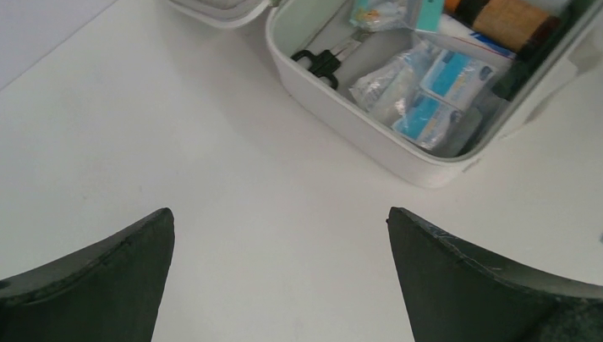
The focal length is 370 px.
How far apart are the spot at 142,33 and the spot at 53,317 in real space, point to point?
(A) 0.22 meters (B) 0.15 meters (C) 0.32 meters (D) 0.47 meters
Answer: D
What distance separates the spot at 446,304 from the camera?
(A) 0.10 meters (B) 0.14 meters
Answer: A
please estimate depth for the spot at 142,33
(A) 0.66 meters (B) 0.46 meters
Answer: B
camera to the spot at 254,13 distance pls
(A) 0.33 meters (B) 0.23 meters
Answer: A
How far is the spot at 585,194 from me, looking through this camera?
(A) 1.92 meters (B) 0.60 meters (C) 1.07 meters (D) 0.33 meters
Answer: D
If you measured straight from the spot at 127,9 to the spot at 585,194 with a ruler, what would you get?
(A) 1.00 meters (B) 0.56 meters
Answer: B
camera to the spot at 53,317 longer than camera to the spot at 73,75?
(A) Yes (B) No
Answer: B
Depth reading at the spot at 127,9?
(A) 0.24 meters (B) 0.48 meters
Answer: B
